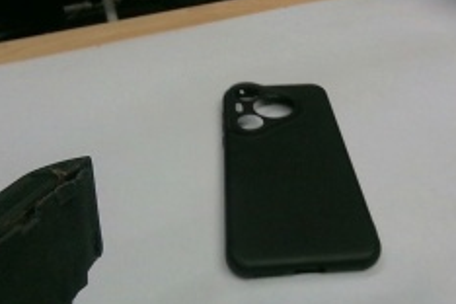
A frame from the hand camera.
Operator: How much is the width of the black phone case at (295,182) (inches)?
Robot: 2.9 inches.
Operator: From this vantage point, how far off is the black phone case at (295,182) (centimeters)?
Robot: 24.4 centimeters.
